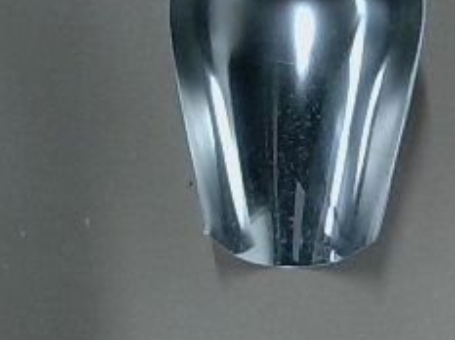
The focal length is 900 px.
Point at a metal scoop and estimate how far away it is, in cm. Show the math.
Location: (297, 104)
Opposite edges: (170, 19), (424, 19)
Size in the image = 424 - 170 = 254 px
Physical size ≈ 9.5 cm
Depth = focal length × physical size / size in the image = 900 × 9.5 / 254 = 33.7 cm
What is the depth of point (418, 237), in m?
0.374
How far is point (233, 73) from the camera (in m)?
0.341
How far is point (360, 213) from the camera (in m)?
0.351
